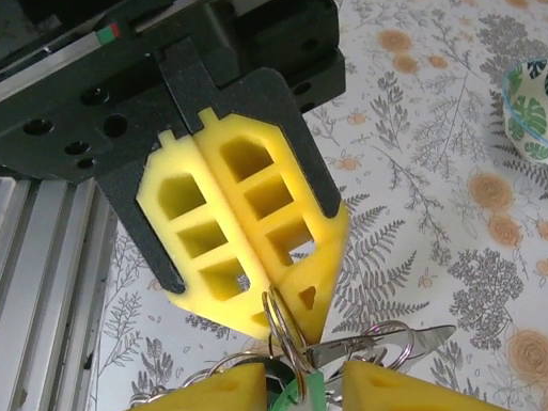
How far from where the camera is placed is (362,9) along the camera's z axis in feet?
1.67

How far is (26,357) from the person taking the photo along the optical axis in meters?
0.28

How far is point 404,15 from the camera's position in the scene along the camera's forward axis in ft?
1.66

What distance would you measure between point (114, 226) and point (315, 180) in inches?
10.89

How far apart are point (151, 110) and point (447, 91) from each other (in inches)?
15.77

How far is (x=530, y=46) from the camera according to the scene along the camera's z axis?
0.48 meters

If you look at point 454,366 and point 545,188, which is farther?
point 545,188

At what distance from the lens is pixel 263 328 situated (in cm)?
10.7

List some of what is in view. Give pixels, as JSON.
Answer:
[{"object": "silver key", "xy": [387, 344]}, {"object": "ring", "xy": [290, 329]}]

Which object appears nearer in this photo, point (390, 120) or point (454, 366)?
point (454, 366)

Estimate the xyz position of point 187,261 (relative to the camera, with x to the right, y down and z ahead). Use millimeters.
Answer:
(-22, 14, 107)

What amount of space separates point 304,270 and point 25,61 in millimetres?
87

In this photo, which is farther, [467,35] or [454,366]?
[467,35]

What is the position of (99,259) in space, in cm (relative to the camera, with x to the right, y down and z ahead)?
(-13.3, 4.2, 32.7)

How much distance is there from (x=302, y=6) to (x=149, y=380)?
0.806ft

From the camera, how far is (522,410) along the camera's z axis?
265 mm

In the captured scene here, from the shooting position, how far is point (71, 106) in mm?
106

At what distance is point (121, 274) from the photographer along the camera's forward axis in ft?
1.03
